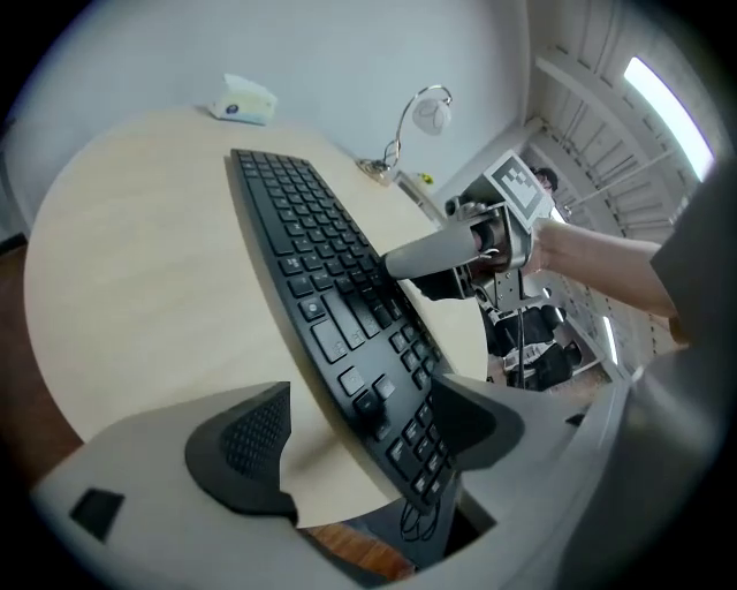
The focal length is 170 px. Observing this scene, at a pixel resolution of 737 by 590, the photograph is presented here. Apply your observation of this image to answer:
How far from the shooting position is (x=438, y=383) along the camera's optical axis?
0.076 metres

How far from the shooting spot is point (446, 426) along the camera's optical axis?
66 mm

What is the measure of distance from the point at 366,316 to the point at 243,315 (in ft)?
0.307

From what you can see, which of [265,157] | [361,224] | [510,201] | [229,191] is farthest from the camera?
[361,224]

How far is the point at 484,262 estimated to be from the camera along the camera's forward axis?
6.18 inches

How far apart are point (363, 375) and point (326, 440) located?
5.1cm

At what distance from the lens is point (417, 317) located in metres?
0.188

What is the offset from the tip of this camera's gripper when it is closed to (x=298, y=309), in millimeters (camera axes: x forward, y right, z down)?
(6, -56, -41)

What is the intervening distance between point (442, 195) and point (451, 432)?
128.83 inches

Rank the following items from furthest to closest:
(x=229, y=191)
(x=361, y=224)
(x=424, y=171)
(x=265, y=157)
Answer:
(x=424, y=171)
(x=361, y=224)
(x=265, y=157)
(x=229, y=191)

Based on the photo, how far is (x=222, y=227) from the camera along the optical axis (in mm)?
120

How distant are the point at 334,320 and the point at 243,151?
0.824ft

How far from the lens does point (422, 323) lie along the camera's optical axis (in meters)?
0.189

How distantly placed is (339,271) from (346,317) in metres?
0.043

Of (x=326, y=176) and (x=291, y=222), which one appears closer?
(x=291, y=222)

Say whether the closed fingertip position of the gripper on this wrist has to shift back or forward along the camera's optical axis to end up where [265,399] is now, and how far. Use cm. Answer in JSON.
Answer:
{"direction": "back", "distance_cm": 5.4}

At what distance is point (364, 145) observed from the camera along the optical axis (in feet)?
3.771

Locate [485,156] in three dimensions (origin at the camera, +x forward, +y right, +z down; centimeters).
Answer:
(195.9, 182.4, -210.3)

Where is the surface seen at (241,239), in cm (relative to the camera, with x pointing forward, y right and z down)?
(12.7, -10.8, -4.6)

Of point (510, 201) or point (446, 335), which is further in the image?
point (446, 335)

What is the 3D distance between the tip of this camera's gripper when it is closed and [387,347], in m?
0.036

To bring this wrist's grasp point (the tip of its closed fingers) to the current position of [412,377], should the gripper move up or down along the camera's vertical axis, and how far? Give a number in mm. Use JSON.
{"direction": "down", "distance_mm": 23}

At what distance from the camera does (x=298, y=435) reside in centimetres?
8.3

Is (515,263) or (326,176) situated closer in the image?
(515,263)

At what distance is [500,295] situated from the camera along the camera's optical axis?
152 millimetres

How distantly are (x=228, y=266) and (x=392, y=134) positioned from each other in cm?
169.7

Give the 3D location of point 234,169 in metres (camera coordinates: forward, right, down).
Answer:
(0.158, -0.166, -0.153)
